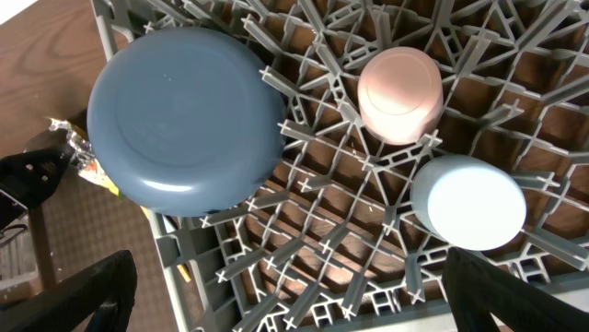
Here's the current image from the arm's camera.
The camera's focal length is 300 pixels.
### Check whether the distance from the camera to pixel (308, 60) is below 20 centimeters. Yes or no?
No

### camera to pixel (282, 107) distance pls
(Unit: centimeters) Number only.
30.3

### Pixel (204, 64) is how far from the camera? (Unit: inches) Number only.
10.9

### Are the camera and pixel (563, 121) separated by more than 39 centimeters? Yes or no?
No

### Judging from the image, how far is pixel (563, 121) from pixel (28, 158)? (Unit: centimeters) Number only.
58.7

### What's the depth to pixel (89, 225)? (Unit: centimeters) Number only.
45.9

